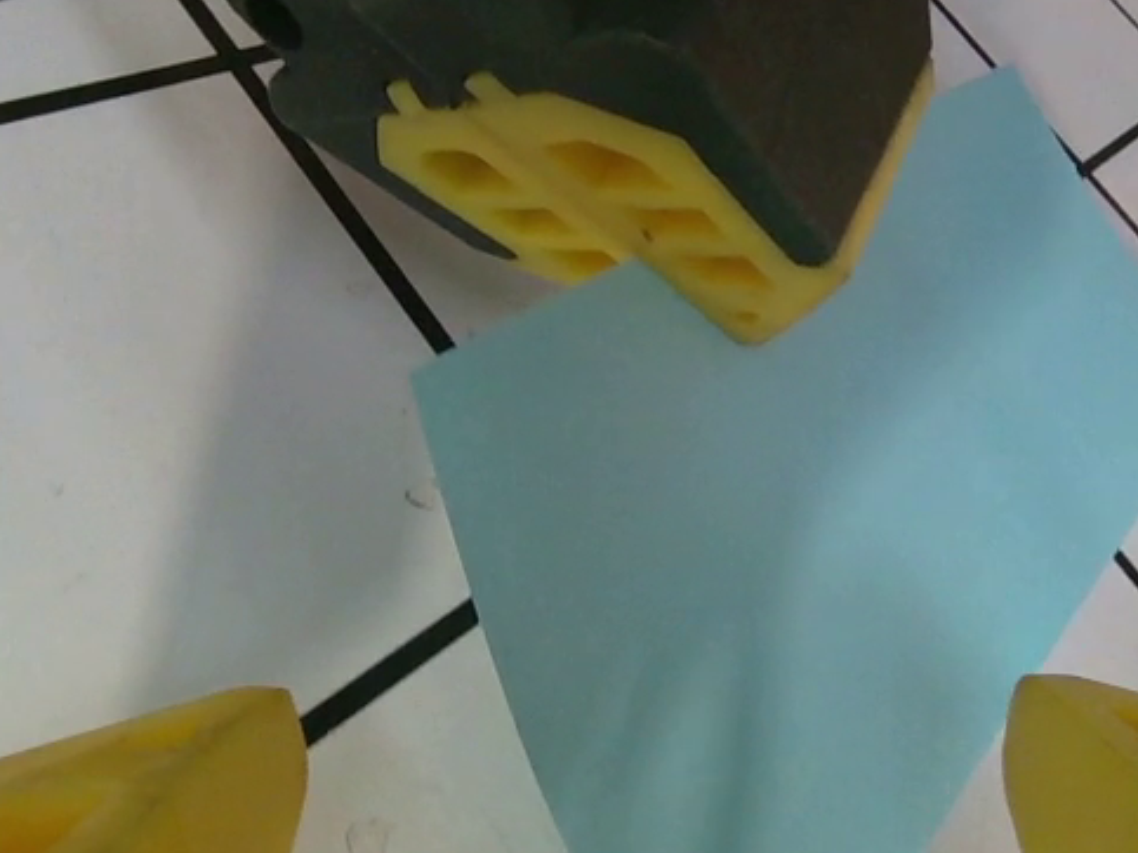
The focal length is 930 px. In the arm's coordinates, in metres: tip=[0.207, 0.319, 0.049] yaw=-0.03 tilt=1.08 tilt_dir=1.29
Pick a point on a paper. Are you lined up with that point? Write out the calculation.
Paper: pixel (818, 524)
Spot straight below the gripper: (525, 792)
Gap right in the image: about 0.044 m
Gap up in the image: about 0.041 m
Image right, in the arm's axes = (cos(yaw), sin(yaw)) = (cos(-0.03), sin(-0.03)) = (1.000, -0.030)
Image up, in the arm's axes = (-sin(yaw), cos(yaw)) = (0.030, 1.000)
Move = gap right * image right + gap up * image up = 0.044 * (1.000, -0.030) + 0.041 * (0.030, 1.000) = (0.045, 0.040) m
Goal = tip + move = (0.207, 0.319) + (0.045, 0.040) = (0.252, 0.359) m
Distance to move = sqrt(0.045^2 + 0.040^2) = 0.060 m
Lined up (within 0.02 m)? 0.060 >= 0.02, so no
